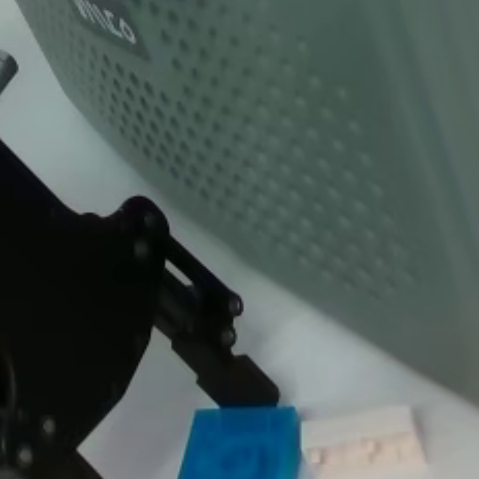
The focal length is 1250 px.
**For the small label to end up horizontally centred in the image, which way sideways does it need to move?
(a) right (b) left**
(a) right

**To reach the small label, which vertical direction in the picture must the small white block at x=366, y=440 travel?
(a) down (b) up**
(b) up

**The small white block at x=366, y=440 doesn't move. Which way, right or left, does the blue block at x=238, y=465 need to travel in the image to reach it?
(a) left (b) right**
(b) right

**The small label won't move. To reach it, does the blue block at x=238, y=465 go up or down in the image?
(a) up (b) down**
(a) up

